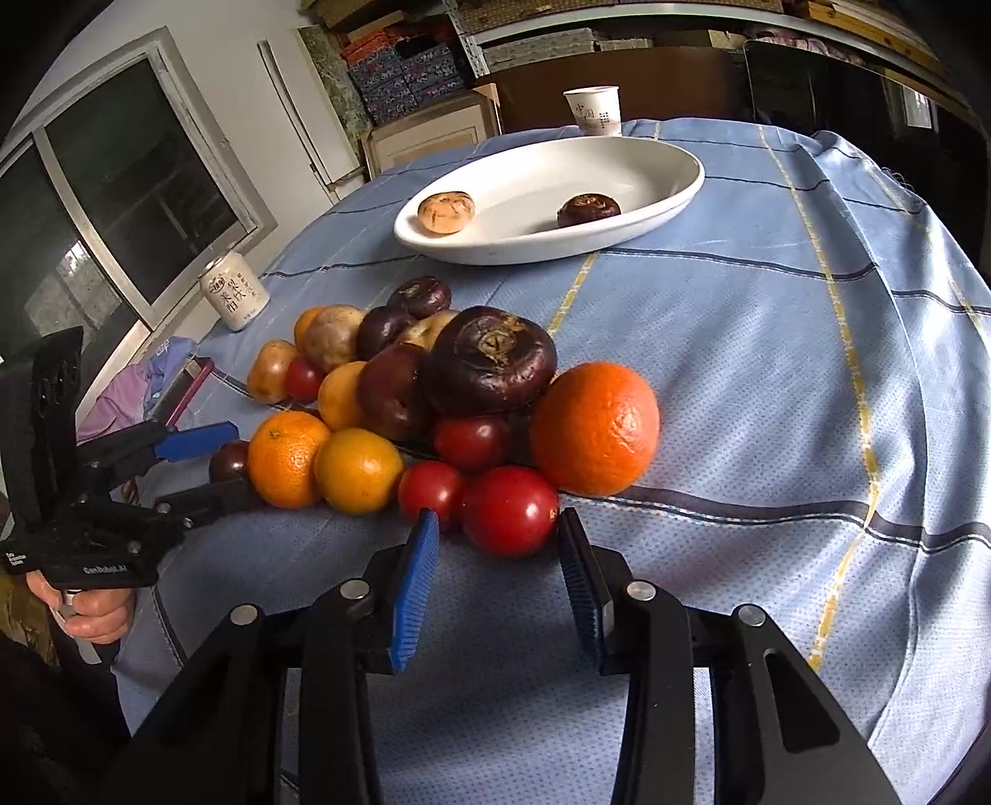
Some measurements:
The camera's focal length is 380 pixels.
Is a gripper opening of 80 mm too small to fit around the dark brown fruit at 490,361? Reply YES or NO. NO.
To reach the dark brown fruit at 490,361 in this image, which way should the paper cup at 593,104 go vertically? down
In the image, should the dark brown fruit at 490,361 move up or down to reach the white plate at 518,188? up
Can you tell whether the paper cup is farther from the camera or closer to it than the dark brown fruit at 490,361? farther
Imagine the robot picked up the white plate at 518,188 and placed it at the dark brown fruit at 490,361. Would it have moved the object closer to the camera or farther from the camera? closer
